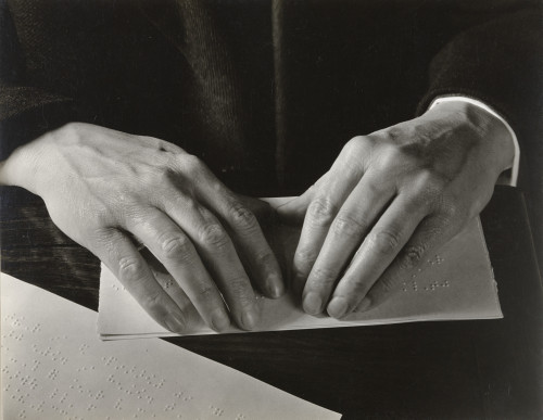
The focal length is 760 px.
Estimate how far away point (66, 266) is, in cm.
44.6
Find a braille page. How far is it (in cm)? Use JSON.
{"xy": [412, 300], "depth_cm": 41.9}
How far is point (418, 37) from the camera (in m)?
0.514
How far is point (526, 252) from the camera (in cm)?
44.9
